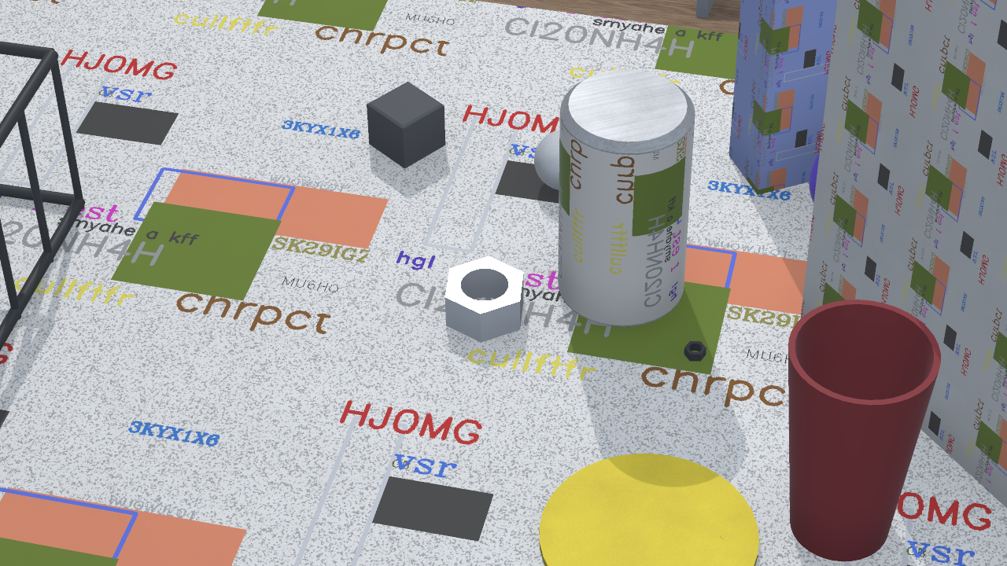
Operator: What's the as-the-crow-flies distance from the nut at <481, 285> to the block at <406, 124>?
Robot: 4.7 in.
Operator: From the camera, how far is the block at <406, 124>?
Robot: 46.8 in.
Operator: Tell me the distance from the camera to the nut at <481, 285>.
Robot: 44.2 in.
